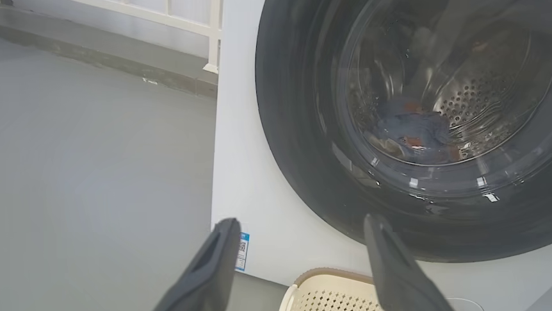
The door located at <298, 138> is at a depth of 392 mm.
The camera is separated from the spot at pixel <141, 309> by 539 mm.
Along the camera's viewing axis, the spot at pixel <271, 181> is 473 mm out.
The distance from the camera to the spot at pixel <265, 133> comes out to 402 mm.
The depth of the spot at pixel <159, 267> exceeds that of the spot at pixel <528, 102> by 253 mm.
